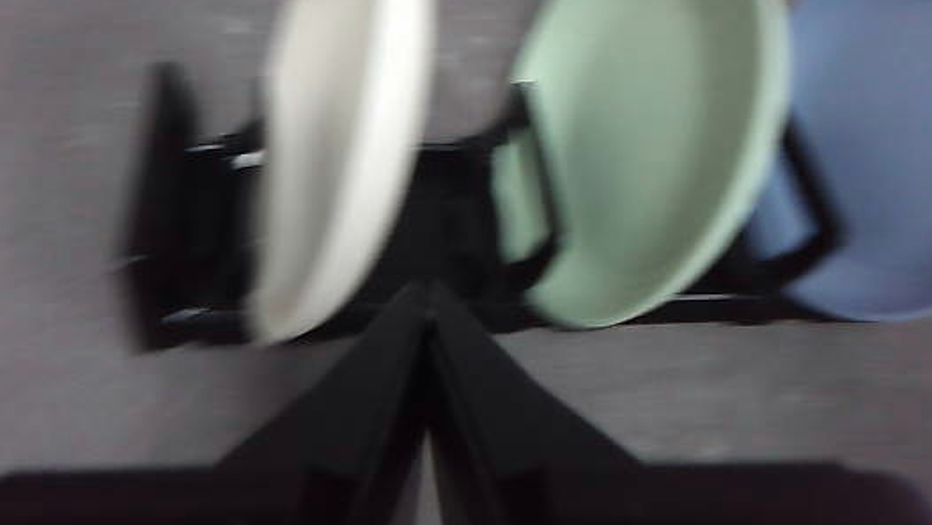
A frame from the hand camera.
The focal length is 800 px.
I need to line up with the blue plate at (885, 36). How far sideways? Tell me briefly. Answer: Maybe 25 cm right.
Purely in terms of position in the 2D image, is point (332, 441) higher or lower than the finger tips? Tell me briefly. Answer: In the 2D image, point (332, 441) appears lower than the finger tips.
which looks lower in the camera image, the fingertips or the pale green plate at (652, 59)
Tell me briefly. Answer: The fingertips are lower in the camera image.
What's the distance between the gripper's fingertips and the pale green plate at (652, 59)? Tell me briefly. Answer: 31 cm, roughly.
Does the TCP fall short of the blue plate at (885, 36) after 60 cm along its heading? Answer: no
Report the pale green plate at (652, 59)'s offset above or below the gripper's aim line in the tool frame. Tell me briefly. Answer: Move the gripper 3 cm down.
